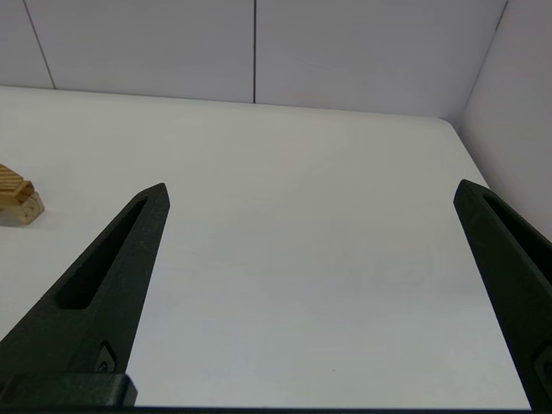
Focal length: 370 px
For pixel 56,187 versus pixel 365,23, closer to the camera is pixel 56,187.
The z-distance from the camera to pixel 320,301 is 35.2cm.
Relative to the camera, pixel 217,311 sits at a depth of 33.9cm.
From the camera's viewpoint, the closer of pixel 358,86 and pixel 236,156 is pixel 236,156.
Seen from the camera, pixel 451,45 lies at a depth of 59.4cm.
